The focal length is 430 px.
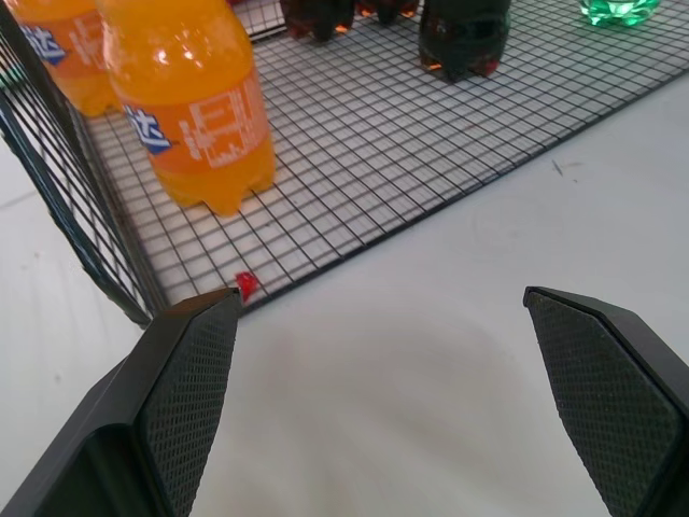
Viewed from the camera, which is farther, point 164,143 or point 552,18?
point 552,18

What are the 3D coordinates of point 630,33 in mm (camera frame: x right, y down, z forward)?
(226, -180, 330)

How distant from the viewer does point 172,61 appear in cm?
16.6

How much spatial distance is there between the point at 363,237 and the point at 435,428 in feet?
0.32

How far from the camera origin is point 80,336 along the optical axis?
0.607 ft

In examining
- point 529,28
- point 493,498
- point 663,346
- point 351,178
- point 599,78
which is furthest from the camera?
point 529,28

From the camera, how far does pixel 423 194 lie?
0.731 ft

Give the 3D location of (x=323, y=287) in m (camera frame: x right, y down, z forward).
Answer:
(-0.009, 0.011, 0.191)

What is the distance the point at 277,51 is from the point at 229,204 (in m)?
0.20

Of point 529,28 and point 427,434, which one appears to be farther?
point 529,28

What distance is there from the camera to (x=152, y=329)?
0.08m

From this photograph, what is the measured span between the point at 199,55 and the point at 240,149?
0.146 ft

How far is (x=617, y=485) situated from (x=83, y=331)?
19.9cm

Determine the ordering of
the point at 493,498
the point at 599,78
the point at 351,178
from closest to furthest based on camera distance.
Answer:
1. the point at 493,498
2. the point at 351,178
3. the point at 599,78

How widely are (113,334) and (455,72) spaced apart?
258mm

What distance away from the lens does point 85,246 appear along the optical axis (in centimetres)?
11.1

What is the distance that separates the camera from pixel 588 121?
25.2 cm

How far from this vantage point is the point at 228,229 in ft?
0.73

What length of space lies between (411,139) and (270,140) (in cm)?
8.6

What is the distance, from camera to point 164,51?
0.535 feet

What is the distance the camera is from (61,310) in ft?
0.64

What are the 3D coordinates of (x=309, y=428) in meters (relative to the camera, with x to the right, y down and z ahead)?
(-0.012, 0.058, 0.147)

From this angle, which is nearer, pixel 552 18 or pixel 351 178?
pixel 351 178
